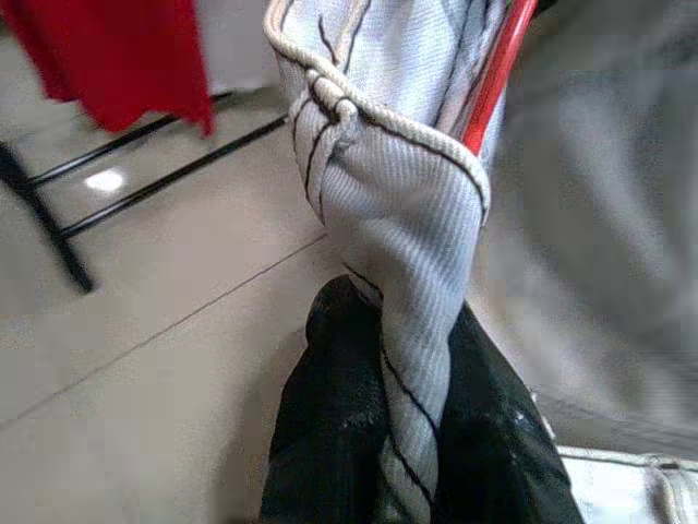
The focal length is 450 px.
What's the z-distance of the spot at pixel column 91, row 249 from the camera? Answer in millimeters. 831 mm
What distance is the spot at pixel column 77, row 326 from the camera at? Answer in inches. 30.9 in
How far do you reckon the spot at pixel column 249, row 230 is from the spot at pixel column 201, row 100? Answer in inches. 9.7 in
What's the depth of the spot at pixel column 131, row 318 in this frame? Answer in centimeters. 79.2 cm
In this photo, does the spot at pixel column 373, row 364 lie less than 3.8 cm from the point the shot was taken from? No
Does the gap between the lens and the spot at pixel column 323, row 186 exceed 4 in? No
